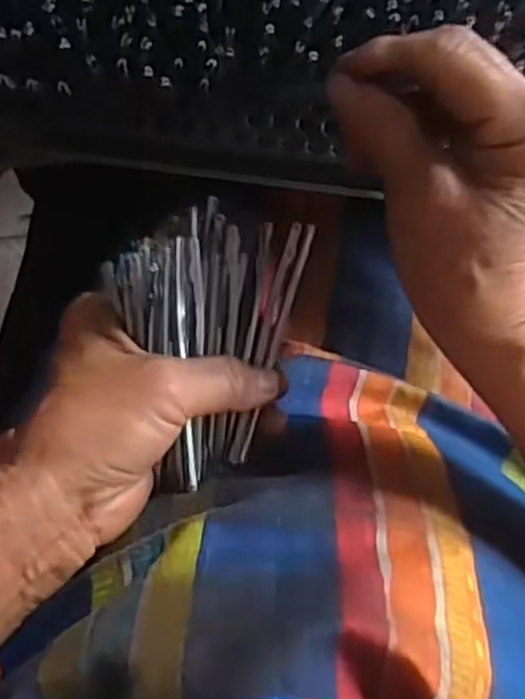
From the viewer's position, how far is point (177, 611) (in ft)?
0.885

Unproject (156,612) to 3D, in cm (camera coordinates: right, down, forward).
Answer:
(-3.6, 8.9, 27.0)

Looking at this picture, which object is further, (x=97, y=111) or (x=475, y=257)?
(x=97, y=111)

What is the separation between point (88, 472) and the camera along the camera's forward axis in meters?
0.286

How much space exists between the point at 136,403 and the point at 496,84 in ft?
0.546

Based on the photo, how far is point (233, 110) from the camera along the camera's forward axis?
1.181ft

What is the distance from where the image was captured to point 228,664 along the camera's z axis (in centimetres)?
25.2

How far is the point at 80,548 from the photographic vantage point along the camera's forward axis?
0.989 feet

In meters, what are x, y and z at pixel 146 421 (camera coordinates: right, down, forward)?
(-0.043, 0.027, 0.293)

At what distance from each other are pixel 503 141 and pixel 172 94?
0.503ft

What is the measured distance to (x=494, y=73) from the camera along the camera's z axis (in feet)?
0.871

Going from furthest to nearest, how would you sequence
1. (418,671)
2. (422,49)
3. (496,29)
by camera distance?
(496,29), (422,49), (418,671)

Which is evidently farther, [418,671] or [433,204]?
[433,204]

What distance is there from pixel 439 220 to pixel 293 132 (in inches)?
4.38

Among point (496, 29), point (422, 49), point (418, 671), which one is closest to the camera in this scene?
point (418, 671)

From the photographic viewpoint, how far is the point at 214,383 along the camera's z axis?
1.011 feet

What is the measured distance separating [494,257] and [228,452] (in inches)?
5.41

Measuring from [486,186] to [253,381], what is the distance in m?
0.116

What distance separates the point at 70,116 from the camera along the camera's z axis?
0.347m

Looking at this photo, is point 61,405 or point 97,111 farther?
point 97,111

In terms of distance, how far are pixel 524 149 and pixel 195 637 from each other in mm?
193

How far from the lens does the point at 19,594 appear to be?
0.295 meters

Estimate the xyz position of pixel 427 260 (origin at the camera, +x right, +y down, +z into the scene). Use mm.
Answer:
(59, -32, 288)
